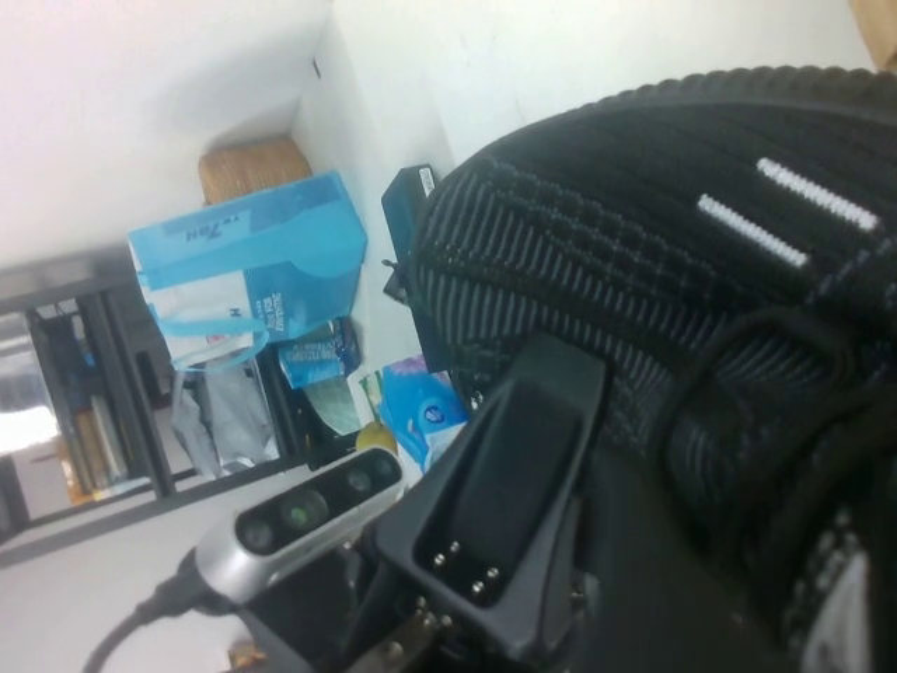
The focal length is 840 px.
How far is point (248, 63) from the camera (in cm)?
113.2
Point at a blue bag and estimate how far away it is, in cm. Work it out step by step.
Pixel: (241, 274)
Edges: (150, 308), (364, 241)
Size in pixels = √((364 − 150)² + (308 − 241)²) = 224 px
True size ≈ 30.1 cm
Distance from the camera = focal length × true size ÷ size in pixels = 840 × 30.1 ÷ 224 = 112.9 cm
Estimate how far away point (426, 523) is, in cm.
22.1
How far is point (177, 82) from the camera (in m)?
1.12
